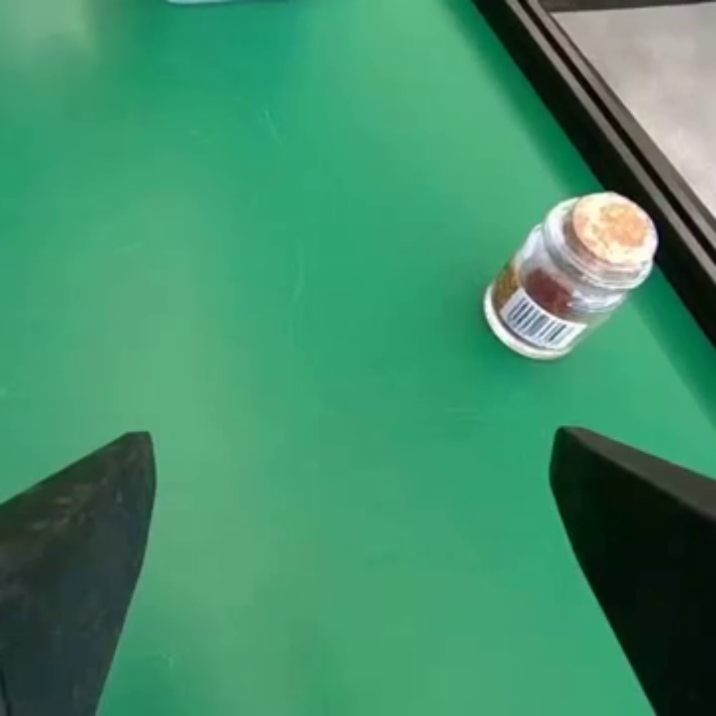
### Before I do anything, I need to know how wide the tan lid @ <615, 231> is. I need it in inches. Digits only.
1.1

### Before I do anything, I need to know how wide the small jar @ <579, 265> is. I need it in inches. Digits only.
1.5

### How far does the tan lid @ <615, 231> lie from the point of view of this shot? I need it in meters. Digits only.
0.210

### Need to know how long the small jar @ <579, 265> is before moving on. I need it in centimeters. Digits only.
6.5

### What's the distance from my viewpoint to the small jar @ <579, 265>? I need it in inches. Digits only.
8.3

